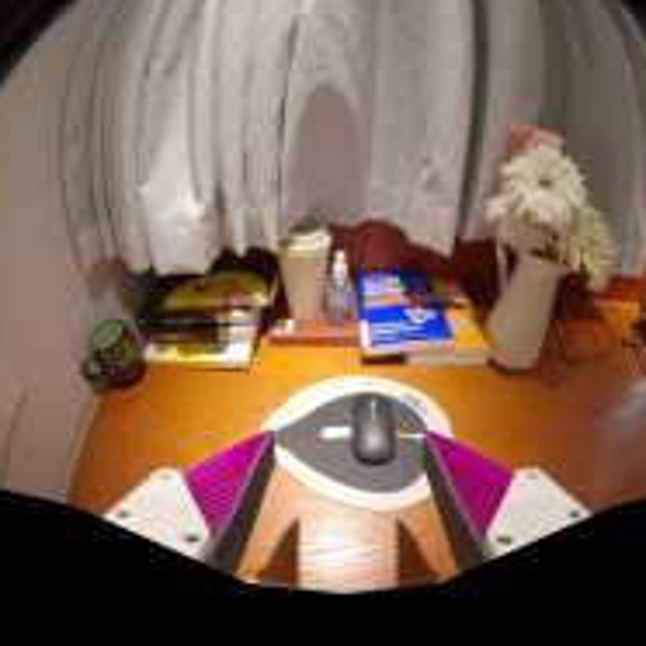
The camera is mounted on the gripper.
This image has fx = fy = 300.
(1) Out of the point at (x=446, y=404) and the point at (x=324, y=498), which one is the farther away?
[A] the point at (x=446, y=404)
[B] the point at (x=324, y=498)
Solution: [A]
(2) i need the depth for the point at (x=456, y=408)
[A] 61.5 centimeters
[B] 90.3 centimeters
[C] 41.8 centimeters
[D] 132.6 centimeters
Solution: [C]
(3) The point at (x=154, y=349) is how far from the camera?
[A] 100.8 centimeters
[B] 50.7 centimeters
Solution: [B]
